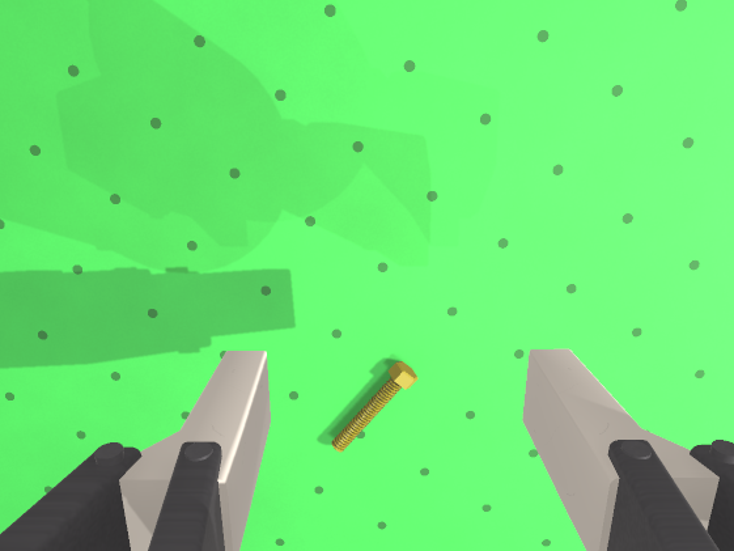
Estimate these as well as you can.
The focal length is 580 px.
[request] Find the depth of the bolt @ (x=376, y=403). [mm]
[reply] I'd estimate 218 millimeters.
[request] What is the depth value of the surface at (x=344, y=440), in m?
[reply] Depth: 0.222 meters.
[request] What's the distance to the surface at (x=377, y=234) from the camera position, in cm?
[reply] Close to 20.7 centimeters.
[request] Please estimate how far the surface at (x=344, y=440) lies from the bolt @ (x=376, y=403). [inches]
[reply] Around 0.8 inches, point to point.
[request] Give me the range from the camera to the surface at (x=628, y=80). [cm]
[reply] Somewhere near 19.3 centimeters.
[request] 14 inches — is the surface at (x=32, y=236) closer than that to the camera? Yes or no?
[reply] Yes.
